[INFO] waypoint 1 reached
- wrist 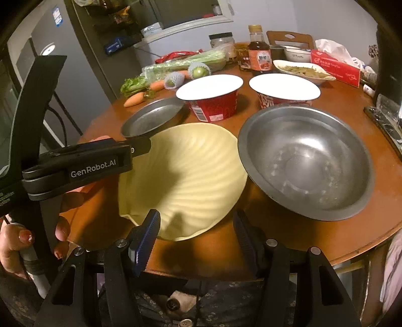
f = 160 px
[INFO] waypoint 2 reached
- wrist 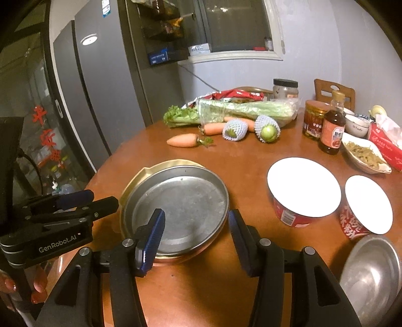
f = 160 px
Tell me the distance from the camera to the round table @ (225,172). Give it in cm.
28.7
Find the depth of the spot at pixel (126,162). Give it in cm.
37.7
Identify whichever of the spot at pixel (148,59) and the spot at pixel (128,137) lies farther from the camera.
spot at pixel (128,137)
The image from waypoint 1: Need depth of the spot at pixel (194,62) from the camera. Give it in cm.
39.1
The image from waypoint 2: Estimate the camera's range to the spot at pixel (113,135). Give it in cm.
100.9
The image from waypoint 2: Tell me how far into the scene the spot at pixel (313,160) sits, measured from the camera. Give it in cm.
27.3
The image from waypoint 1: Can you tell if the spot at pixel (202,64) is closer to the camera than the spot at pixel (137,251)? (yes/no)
no
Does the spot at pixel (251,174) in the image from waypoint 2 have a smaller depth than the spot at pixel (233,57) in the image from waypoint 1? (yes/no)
yes
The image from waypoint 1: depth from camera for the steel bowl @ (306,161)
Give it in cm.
14.8
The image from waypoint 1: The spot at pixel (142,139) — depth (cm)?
15.9
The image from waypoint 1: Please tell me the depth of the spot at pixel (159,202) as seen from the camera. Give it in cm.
16.0
